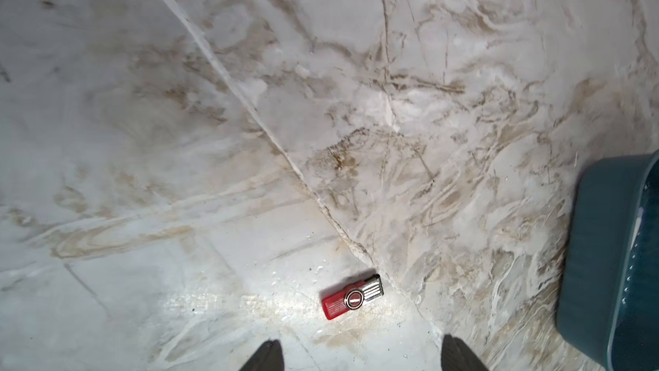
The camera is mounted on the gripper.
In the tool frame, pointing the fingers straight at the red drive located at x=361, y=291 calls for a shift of 0.1 in left and 3.2 in down.
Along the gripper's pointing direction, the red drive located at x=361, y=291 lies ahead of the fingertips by 4.3 in.
